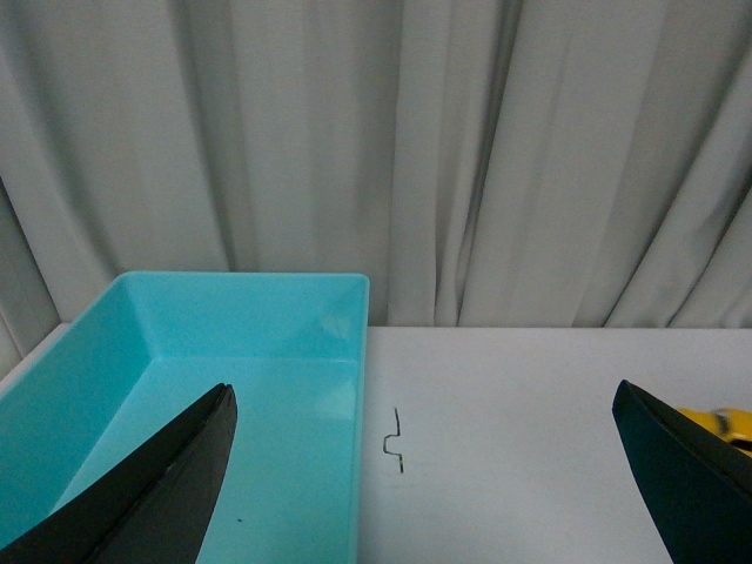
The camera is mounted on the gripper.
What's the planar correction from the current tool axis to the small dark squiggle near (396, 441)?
1.0 cm to the right, 25.6 cm down
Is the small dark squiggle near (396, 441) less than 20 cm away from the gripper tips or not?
no
